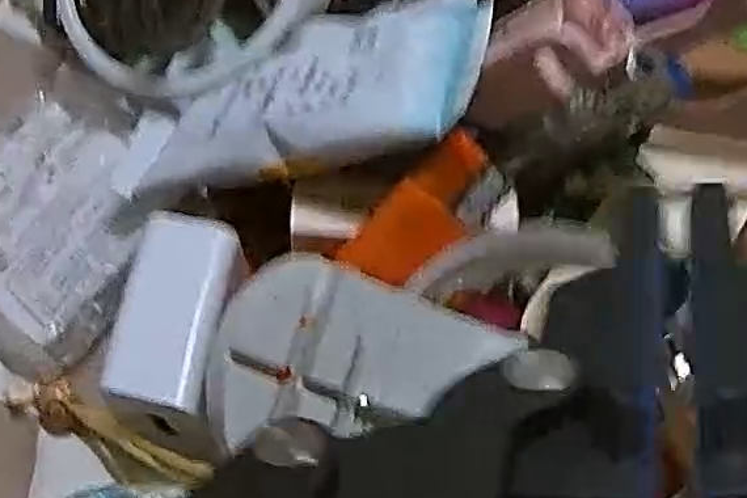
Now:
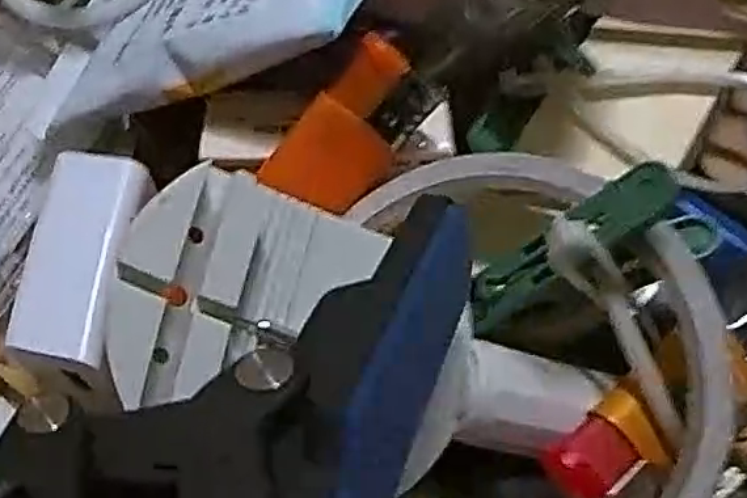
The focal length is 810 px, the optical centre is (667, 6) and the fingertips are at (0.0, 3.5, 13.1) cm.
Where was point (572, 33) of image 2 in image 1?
[632, 143]
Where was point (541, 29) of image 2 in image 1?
[607, 140]
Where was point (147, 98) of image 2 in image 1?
[243, 175]
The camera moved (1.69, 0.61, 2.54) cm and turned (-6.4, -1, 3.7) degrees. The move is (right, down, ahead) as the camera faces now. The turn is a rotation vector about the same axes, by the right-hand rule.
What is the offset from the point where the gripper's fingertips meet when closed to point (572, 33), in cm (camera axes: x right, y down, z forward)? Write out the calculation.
Same point in image 1: (632, 143)
Lens distortion: small
Corrected for the turn = (632, 143) rotated by (6.4, 1, -3.7) degrees = (652, 53)
Shift in x = 652 − 572 = 80 px
Pixels from centre = 652 − 667 = -15 px
Depth = (focal length × move right − pixels from centre × move ahead) ÷ shift = (810 × 1.69 − (-15) × 2.54) ÷ 80 = (1368.9 − (-38.1)) ÷ 80 = 1407 ÷ 80 = 17.6 cm
Right of the camera = (x − centre x) × depth ÷ focal length = (572 − 667) × 17.6 ÷ 810 = -2.1 cm
Down from the camera = (y − centre y) × depth ÷ focal length = (33 − 6) × 17.6 ÷ 810 = 0.6 cm
From the fingertips = (right, down, depth) − fingertips = (-2.1, 0.6, 17.6) − (0.0, 3.5, 13.1) = (-2.1, -2.9, 4.5) cm
If I closed now, would that point be between the fingertips? no
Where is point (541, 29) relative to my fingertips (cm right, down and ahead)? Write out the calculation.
Same point in image 1: (607, 140)
Lens distortion: small
Corrected for the turn = (607, 140) rotated by (6.4, 1, -3.7) degrees = (628, 51)
Shift in x = 628 − 541 = 87 px
Pixels from centre = 628 − 667 = -39 px
Depth = (focal length × move right − pixels from centre × move ahead) ÷ shift = (810 × 1.69 − (-39) × 2.54) ÷ 87 = (1368.9 − (-99.06)) ÷ 87 = 1467.96 ÷ 87 = 16.9 cm
Right of the camera = (x − centre x) × depth ÷ focal length = (541 − 667) × 16.9 ÷ 810 = -2.6 cm
Down from the camera = (y − centre y) × depth ÷ focal length = (29 − 6) × 16.9 ÷ 810 = 0.5 cm
From the fingertips = (right, down, depth) − fingertips = (-2.6, 0.5, 16.9) − (0.0, 3.5, 13.1) = (-2.6, -3.0, 3.8) cm
If I closed now, would that point be between the fingertips? no
